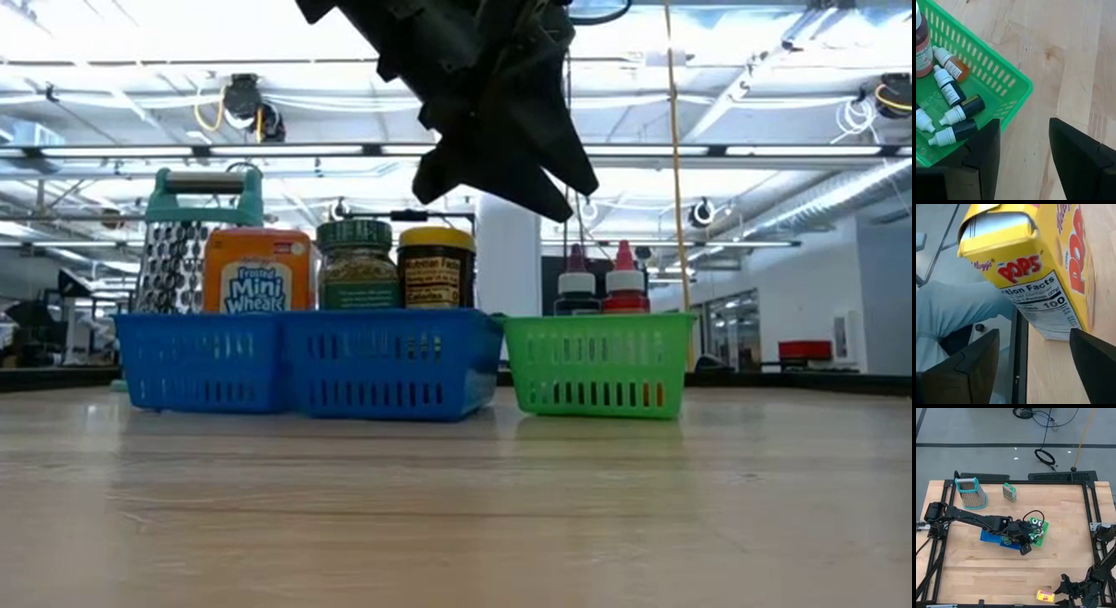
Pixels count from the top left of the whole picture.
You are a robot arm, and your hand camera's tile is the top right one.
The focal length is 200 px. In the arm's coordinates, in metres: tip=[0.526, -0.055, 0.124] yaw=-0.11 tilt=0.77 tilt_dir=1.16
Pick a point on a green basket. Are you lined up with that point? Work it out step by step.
Green basket: pixel (990, 69)
Spot straight below the gripper: (983, 147)
Error right in the picture ≈ -0.003 m
Error up in the picture ≈ 0.072 m
Picture right, in the arm's axes = (cos(yaw), sin(yaw)) = (cos(-0.11), sin(-0.11)) = (0.994, -0.110)
Picture up, in the arm's axes = (-sin(yaw), cos(yaw)) = (0.110, 0.994)
Move = error right * picture right + error up * picture up = -0.003 * (0.994, -0.110) + 0.072 * (0.110, 0.994) = (0.005, 0.072) m
Target = tip + move = (0.526, -0.055) + (0.005, 0.072) = (0.531, 0.017) m
Length of the move = sqrt(0.005^2 + 0.072^2) = 0.072 m
Lined up (within 0.02 m)? 0.072 >= 0.02, so no
